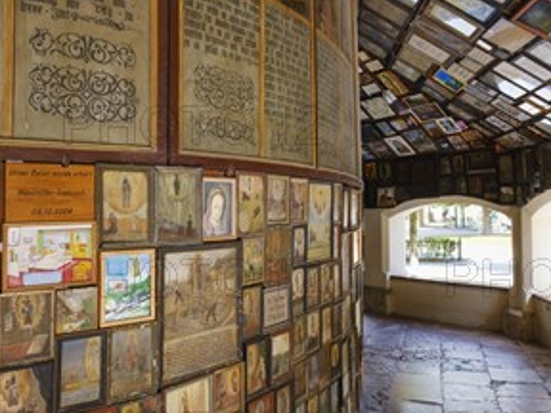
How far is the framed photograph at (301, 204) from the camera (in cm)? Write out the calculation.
Edge pixels: (299, 178), (299, 225)
Real span ≈ 34.4 cm
Apparent span = 225 − 178 = 47 px
Focal length ≈ 570 px
Depth = focal length × real span ÷ apparent span = 570 × 34.4 ÷ 47 = 417.2 cm
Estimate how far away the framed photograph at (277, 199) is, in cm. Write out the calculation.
Edge pixels: (277, 175), (277, 224)
Real span ≈ 33.7 cm
Apparent span = 224 − 175 = 49 px
Depth = focal length × real span ÷ apparent span = 570 × 33.7 ÷ 49 = 392.0 cm
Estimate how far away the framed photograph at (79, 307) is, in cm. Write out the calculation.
Edge pixels: (77, 286), (77, 333)
Real span ≈ 22.4 cm
Apparent span = 333 − 286 = 47 px
Depth = focal length × real span ÷ apparent span = 570 × 22.4 ÷ 47 = 271.7 cm
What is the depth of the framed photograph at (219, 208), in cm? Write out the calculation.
Edge pixels: (220, 177), (219, 240)
Real span ≈ 38.1 cm
Apparent span = √((220 − 219)² + (240 − 177)²) = 63 px
Depth = focal length × real span ÷ apparent span = 570 × 38.1 ÷ 63 = 344.7 cm
